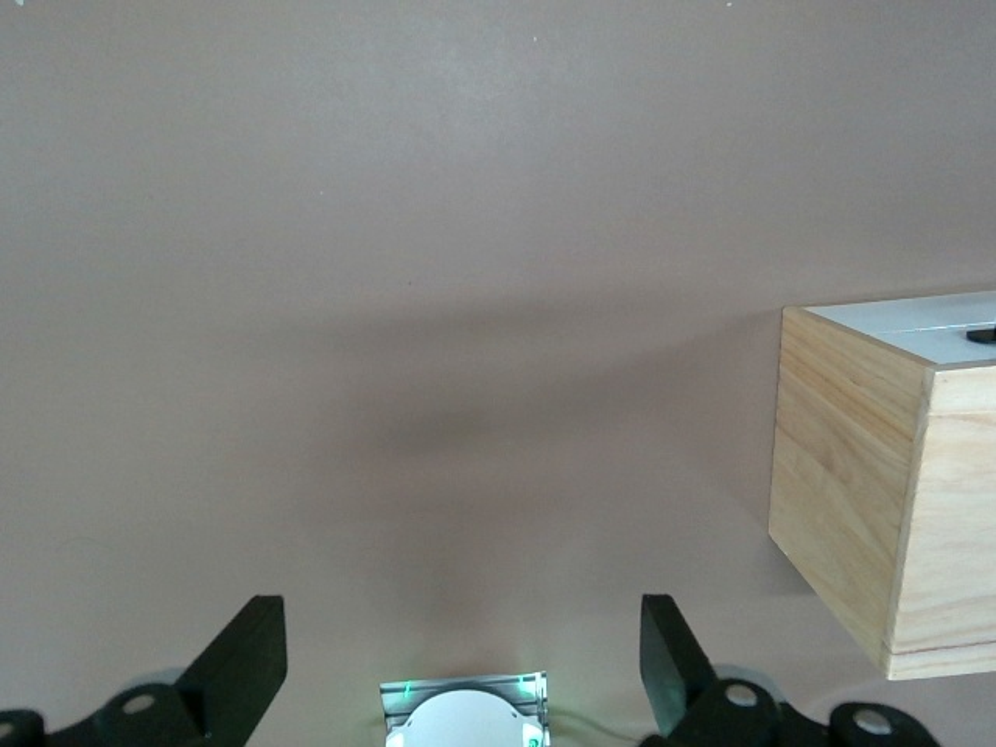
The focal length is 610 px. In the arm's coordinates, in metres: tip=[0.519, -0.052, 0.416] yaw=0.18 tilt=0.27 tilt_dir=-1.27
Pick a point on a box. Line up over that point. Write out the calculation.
Box: at (883, 473)
Where the gripper would land: (475, 290)
Gap right in the image ≈ 0.307 m
Gap up in the image ≈ -0.113 m
Image right, in the arm's axes = (cos(yaw), sin(yaw)) = (cos(0.18), sin(0.18)) = (0.984, 0.179)
Image up, in the arm's axes = (-sin(yaw), cos(yaw)) = (-0.179, 0.984)
Move = gap right × image right + gap up × image up = 0.307 × (0.984, 0.179) + (-0.113) × (-0.179, 0.984) = (0.322, -0.056) m
Target = tip + move = (0.519, -0.052) + (0.322, -0.056) = (0.841, -0.108) m
Length of the move = √(0.322² + (-0.056)²) = 0.327 m
Lined up to begin with (within 0.02 m)? 0.327 ≥ 0.02, so no
